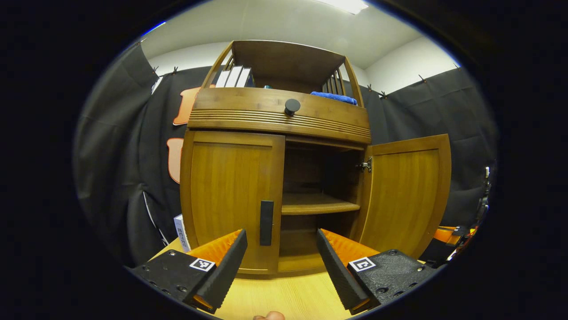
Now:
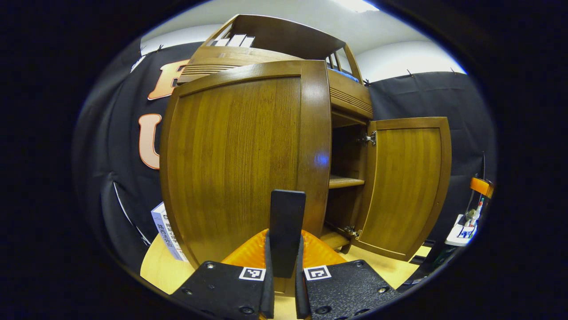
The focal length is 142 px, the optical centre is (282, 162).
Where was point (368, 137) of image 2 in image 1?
[365, 163]
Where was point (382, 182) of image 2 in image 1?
[375, 208]
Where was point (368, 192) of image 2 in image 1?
[362, 218]
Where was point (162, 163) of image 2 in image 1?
[182, 187]
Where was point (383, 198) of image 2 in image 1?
[375, 223]
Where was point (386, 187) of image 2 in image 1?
[378, 213]
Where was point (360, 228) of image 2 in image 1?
hidden
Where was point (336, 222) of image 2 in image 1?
hidden
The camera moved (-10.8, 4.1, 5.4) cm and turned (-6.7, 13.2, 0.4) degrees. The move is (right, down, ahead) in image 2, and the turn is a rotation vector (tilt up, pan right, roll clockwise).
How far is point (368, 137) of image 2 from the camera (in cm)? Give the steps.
Same point in image 1: (365, 163)
Lens distortion: too large to triangulate
Depth ≈ 38.1 cm
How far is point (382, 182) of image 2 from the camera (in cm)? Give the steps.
Same point in image 1: (375, 208)
Lens distortion: too large to triangulate
Depth ≈ 34.4 cm
